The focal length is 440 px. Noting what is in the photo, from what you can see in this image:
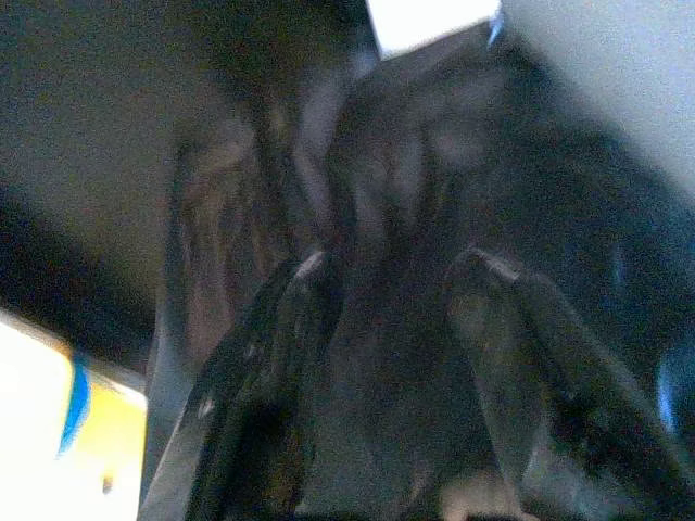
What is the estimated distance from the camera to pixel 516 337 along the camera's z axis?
0.07 meters

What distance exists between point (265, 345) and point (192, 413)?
0.53 inches

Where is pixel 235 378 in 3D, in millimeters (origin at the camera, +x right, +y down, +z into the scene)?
(-16, 17, 62)

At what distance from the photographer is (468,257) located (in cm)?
10.5

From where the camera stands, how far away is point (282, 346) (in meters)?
0.07

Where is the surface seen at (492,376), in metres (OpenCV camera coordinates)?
(0.025, 0.021, 0.079)

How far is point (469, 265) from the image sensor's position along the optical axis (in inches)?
4.05

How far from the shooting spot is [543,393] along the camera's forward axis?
6.5 centimetres

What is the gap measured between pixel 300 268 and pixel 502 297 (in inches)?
1.59

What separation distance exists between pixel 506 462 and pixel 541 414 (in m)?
0.02

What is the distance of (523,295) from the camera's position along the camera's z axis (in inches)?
2.79

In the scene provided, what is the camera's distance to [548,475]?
0.06 m

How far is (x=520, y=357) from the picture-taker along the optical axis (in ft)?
0.23

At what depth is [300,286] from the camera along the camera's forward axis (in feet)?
0.26

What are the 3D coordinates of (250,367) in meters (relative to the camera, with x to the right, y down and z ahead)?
(-0.015, 0.016, 0.065)
